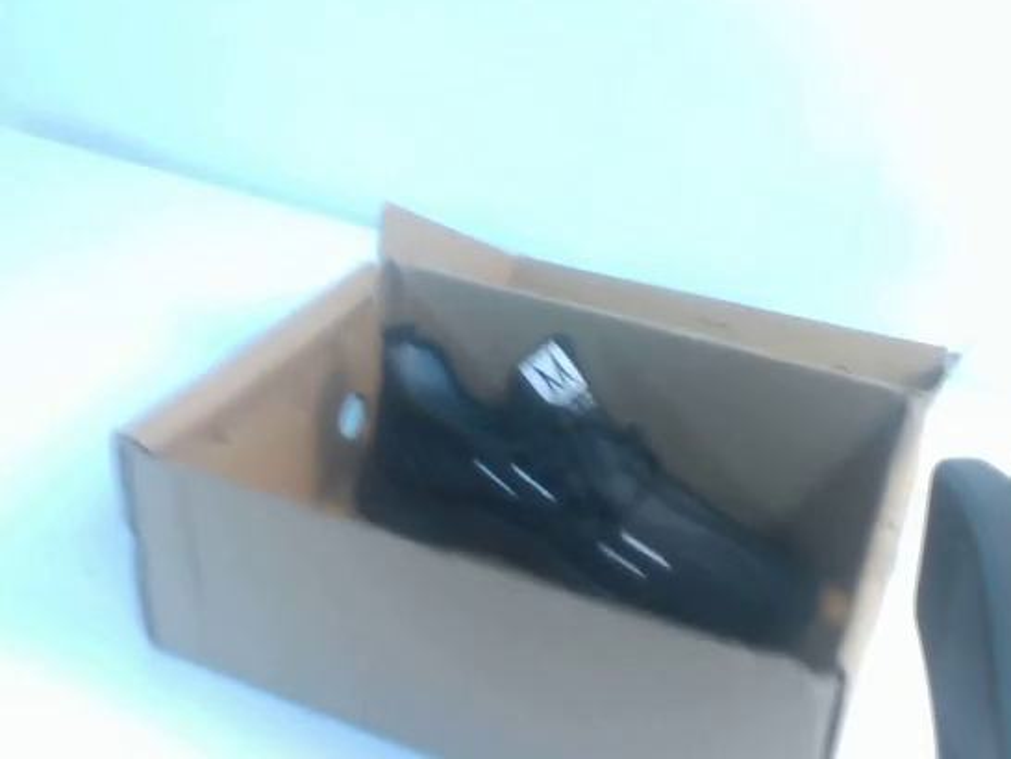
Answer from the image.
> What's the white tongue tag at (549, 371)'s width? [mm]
25 millimeters
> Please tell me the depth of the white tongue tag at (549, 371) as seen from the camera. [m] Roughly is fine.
0.58 meters
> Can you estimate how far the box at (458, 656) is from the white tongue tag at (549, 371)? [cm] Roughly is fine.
17 centimeters
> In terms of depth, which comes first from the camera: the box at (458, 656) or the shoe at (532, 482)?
The box
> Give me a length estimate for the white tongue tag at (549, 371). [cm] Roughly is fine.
4 centimeters
